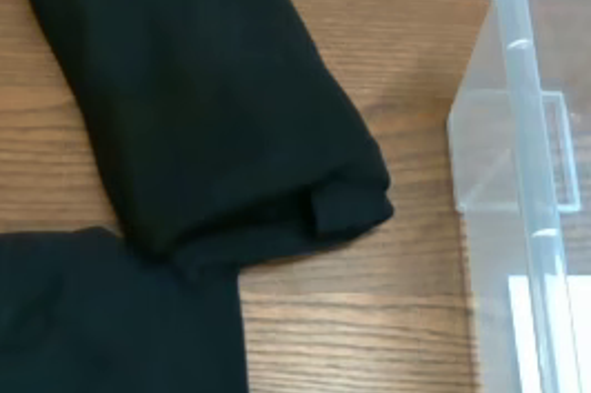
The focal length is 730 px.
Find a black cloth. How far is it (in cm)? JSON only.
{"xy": [243, 172], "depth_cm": 33.8}
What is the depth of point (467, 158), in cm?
39.0
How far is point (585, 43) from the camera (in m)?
0.371
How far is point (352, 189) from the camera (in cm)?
36.0
